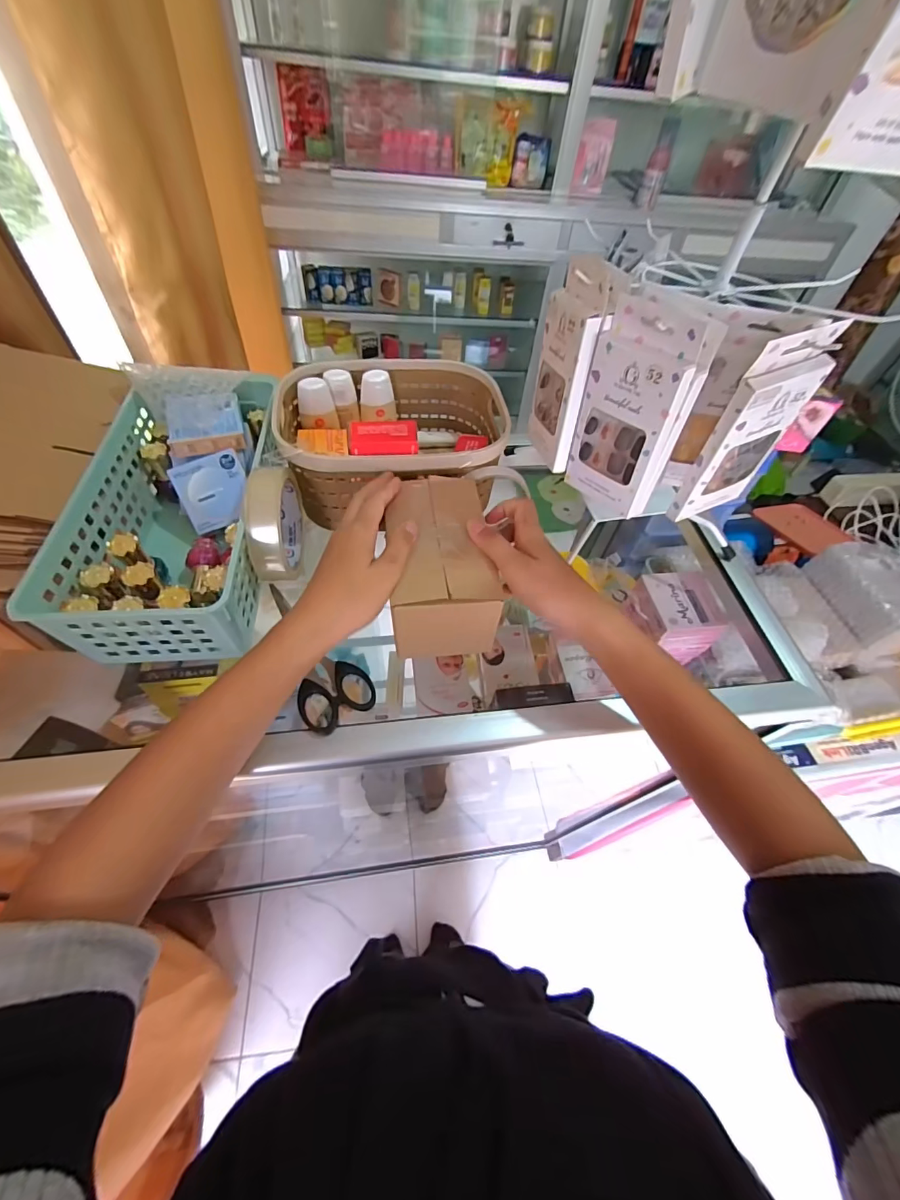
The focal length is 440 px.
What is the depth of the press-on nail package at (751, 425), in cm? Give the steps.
Opposite edges: (743, 306), (687, 518)
Actual span ~ 15.7 cm
Apparent span = sqrt((743 - 687)**2 + (518 - 306)**2) = 219 px
Distance = focal length * actual span / apparent span = 440 * 15.7 / 219 = 31.5 cm
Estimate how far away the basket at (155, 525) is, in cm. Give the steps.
Opposite edges: (132, 390), (132, 663)
Actual span ~ 24.3 cm
Apparent span = 663 - 390 = 273 px
Distance = focal length * actual span / apparent span = 440 * 24.3 / 273 = 39.2 cm
